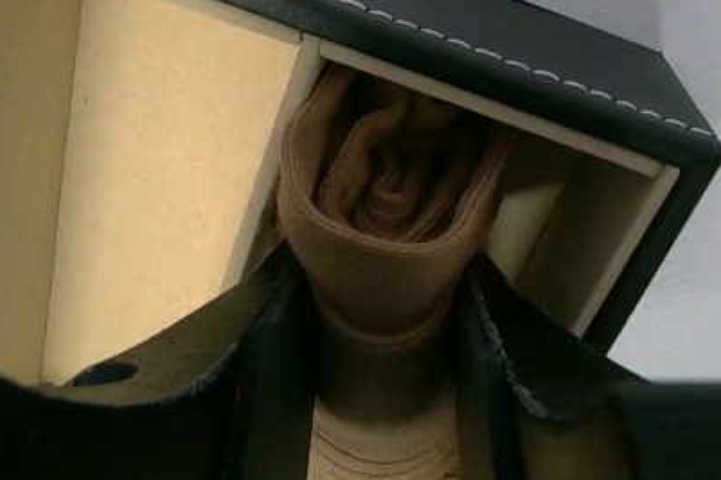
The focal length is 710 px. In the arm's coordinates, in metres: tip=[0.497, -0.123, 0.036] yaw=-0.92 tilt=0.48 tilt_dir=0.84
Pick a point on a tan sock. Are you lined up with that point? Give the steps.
Tan sock: at (391, 169)
Where the gripper would land: (390, 244)
Error right in the picture: about 0.003 m
Error up in the picture: about 0.027 m
Picture right, in the arm's axes = (cos(yaw), sin(yaw)) = (cos(-0.92), sin(-0.92)) = (0.606, -0.796)
Picture up, in the arm's axes = (-sin(yaw), cos(yaw)) = (0.796, 0.606)
Move = error right * picture right + error up * picture up = 0.003 * (0.606, -0.796) + 0.027 * (0.796, 0.606) = (0.023, 0.014) m
New position = tip + move = (0.497, -0.123) + (0.023, 0.014) = (0.520, -0.109) m
Length of the move = sqrt(0.023^2 + 0.014^2) = 0.027 m
Lined up (within 0.02 m)? 0.027 >= 0.02, so no
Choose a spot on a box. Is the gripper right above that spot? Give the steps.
Box: at (130, 22)
Where the gripper would land: (390, 244)
Error right in the picture: about -0.059 m
Error up in the picture: about 0.043 m
Picture right, in the arm's axes = (cos(yaw), sin(yaw)) = (cos(-0.92), sin(-0.92)) = (0.606, -0.796)
Picture up, in the arm's axes = (-sin(yaw), cos(yaw)) = (0.796, 0.606)
Move = error right * picture right + error up * picture up = -0.059 * (0.606, -0.796) + 0.043 * (0.796, 0.606) = (-0.002, 0.073) m
New position = tip + move = (0.497, -0.123) + (-0.002, 0.073) = (0.495, -0.050) m
Length of the move = sqrt((-0.002)^2 + 0.073^2) = 0.073 m
Lined up (within 0.02 m)? 0.073 >= 0.02, so no
